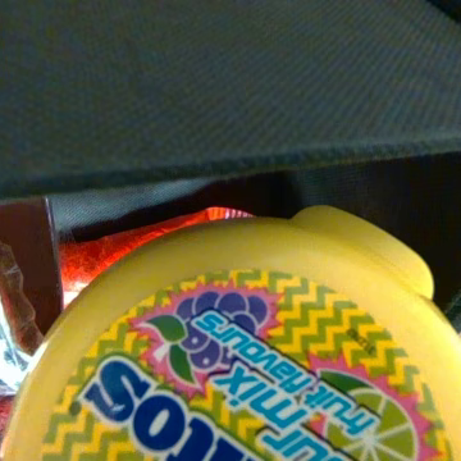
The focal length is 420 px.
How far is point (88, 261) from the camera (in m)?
0.137
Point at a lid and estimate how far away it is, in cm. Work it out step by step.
Location: (259, 343)
Opposite edges: (48, 335), (454, 333)
Size in pixels = sqrt((454 - 48)^2 + (335 - 333)^2) = 406 px
Real size: about 6.9 cm
Depth = focal length * real size / size in pixels = 420 * 6.9 / 406 = 7.1 cm
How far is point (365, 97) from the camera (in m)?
0.047
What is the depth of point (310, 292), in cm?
6.2
